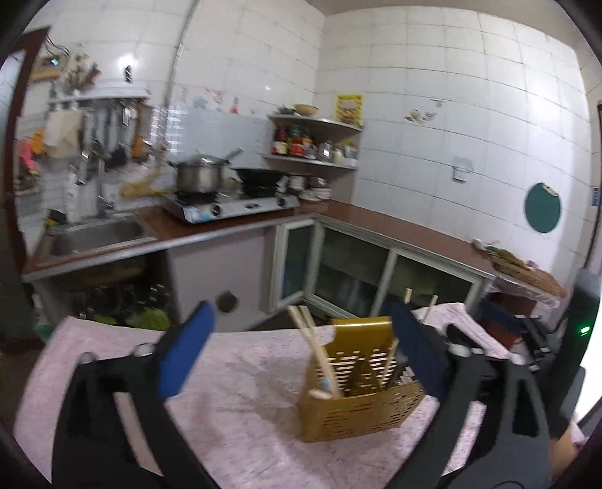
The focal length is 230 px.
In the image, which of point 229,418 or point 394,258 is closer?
point 229,418

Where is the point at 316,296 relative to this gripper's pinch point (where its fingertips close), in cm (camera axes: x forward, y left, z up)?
(145.2, -10.9, -35.6)

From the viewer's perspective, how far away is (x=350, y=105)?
1.682 m

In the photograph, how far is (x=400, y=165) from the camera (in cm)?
155.6

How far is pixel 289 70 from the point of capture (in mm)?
1552

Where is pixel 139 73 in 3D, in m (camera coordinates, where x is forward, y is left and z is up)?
(0.774, 0.869, 0.897)

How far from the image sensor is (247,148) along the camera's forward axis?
1.566m

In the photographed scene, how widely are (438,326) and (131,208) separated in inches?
56.67

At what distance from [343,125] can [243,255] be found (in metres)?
1.169

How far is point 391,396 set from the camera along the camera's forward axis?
0.652 ft

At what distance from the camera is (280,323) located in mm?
1440

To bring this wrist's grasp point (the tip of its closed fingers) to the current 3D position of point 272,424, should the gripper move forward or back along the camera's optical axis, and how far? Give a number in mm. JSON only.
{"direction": "forward", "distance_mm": 115}

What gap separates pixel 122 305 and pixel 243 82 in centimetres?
155.7

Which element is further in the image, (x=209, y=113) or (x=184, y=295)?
(x=209, y=113)

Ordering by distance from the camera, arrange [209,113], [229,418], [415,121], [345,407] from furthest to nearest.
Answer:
[415,121] → [209,113] → [229,418] → [345,407]

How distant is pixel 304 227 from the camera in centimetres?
139.1

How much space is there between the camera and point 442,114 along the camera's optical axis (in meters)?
1.253

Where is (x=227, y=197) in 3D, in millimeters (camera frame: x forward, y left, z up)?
(1125, 372, 216)

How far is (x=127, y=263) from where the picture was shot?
71.1 cm

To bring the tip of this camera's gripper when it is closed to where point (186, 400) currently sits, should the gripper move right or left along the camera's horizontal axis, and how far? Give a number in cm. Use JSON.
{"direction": "left", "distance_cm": 16.7}

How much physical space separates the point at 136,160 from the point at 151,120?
22.8 cm

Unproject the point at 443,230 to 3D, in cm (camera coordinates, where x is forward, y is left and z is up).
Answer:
(144.5, -101.8, 6.8)

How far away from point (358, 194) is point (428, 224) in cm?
61.2

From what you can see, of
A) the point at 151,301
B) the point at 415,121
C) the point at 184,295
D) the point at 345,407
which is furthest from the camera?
the point at 415,121

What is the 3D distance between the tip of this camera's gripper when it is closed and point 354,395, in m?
0.245

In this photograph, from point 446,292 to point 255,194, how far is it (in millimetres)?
1170

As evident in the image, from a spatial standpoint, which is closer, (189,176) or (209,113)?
(189,176)
